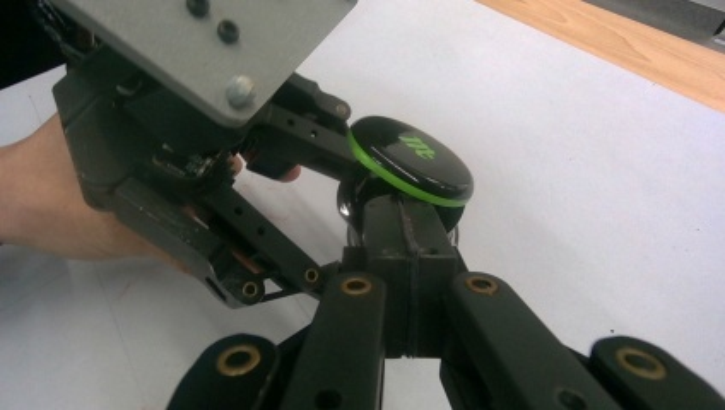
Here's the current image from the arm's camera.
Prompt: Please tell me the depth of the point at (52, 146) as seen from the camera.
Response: around 141 millimetres

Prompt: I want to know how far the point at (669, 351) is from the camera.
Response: around 179 millimetres

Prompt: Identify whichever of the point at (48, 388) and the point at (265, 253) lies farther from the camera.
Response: the point at (48, 388)

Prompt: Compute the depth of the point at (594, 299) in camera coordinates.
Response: around 195 millimetres

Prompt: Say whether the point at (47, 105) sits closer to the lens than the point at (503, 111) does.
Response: no

